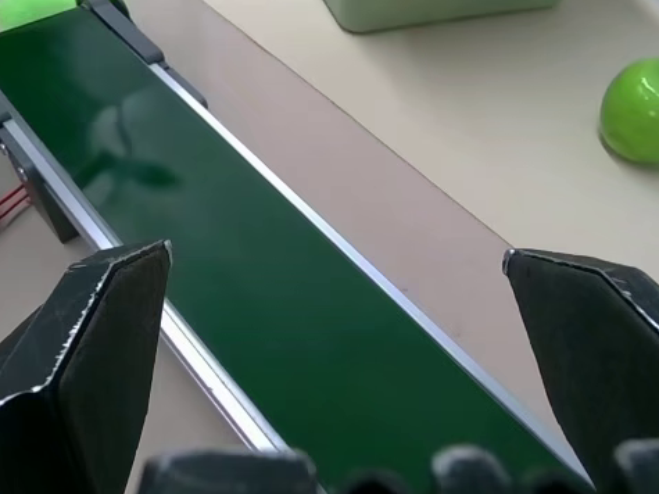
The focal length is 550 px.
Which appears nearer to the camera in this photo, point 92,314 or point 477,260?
point 92,314

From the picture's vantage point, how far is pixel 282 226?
26.5cm

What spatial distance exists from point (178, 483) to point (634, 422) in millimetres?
57

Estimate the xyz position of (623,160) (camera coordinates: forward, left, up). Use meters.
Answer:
(0.419, -0.219, 0.065)

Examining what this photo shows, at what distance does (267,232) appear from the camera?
0.856ft

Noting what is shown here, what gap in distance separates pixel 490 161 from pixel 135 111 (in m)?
0.248

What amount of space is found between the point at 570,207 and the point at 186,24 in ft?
1.102

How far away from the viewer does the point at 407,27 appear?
1.588ft

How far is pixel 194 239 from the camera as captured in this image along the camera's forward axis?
0.830 feet

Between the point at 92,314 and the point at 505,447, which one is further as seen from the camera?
the point at 505,447

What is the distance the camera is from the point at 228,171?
0.282m

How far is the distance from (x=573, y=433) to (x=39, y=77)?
0.327 metres

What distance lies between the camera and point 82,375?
0.202 feet

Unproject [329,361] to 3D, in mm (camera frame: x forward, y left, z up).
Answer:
(225, 0, -46)

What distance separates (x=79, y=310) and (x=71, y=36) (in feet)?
1.087

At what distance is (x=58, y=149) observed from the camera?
0.275m

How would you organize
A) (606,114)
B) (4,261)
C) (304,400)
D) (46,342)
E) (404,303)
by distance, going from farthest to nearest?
(606,114)
(4,261)
(404,303)
(304,400)
(46,342)

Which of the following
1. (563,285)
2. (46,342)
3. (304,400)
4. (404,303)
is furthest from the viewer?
(404,303)

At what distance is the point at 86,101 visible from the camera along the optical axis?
0.300 m

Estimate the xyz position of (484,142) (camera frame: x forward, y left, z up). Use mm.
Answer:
(415, -115, 79)

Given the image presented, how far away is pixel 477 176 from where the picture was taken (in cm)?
39.3

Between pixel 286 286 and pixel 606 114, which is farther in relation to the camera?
pixel 606 114

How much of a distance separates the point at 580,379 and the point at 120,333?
0.067m
